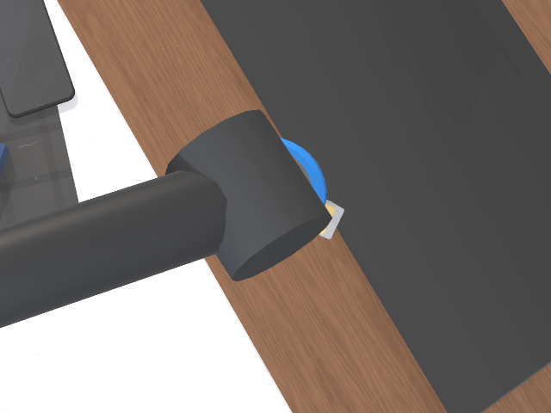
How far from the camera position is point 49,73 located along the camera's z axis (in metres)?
1.42

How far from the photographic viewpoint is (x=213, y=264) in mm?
2057

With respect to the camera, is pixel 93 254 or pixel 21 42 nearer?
pixel 93 254

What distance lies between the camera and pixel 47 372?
52.89 inches

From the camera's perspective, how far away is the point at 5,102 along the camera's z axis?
1.41 meters

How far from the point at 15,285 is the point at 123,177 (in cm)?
61.9

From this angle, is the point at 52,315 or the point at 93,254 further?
the point at 52,315

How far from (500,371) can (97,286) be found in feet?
2.84

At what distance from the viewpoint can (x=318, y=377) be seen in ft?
6.61

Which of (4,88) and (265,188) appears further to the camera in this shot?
(4,88)

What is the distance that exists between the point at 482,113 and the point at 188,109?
996 mm

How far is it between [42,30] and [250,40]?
57.4cm

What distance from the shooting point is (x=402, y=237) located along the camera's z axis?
5.577 feet

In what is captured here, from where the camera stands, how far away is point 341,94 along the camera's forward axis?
161.5cm

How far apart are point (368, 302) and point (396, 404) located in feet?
0.52

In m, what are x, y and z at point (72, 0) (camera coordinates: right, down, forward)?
(-0.321, -0.327, 2.166)

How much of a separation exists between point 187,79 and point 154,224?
1.34 metres

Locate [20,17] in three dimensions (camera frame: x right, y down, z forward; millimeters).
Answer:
(-267, -198, 1431)

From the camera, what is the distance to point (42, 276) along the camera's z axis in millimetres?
788

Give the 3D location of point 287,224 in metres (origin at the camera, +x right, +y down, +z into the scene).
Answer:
(0.007, 0.011, 0.816)

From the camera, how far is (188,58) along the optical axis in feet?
7.03
